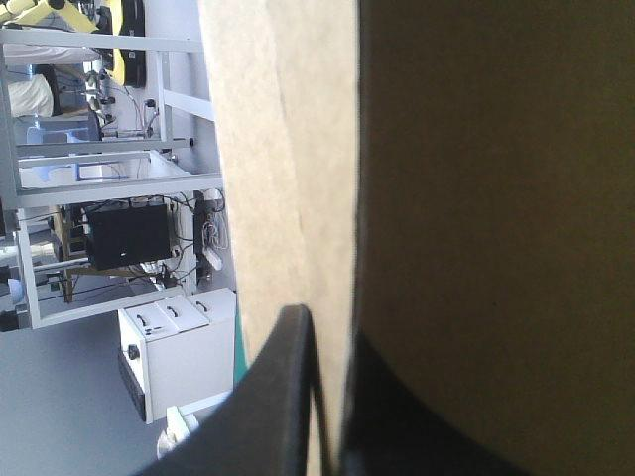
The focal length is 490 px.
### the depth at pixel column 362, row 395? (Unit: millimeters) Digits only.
78

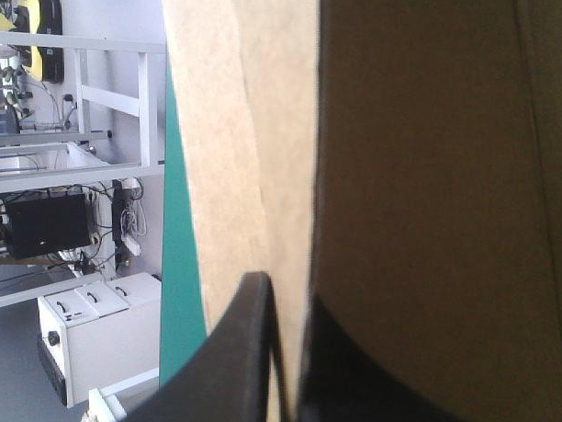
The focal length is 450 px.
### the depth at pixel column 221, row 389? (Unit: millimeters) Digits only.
70

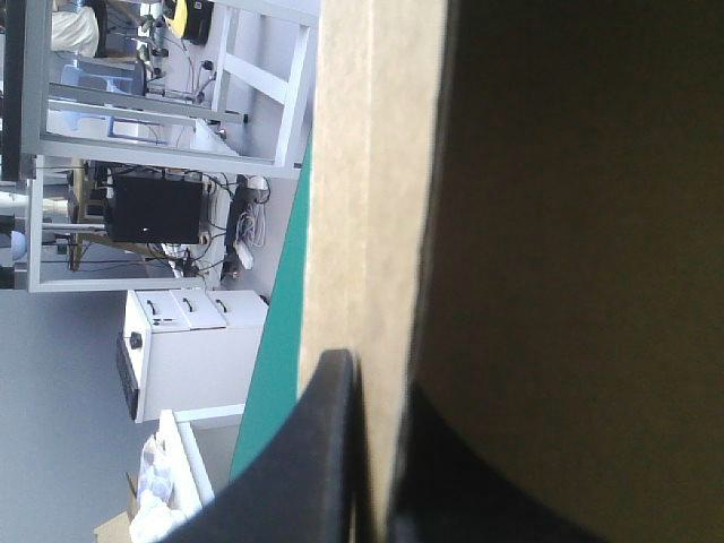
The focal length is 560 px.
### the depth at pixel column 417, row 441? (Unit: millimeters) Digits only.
81

